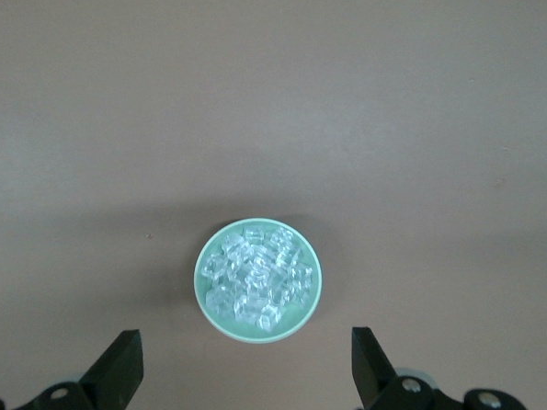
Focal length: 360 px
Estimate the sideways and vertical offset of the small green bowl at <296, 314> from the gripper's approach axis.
4.1 centimetres right, 8.4 centimetres down
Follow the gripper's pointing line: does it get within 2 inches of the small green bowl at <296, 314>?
nope
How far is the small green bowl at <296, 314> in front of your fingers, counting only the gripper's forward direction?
21.4 centimetres
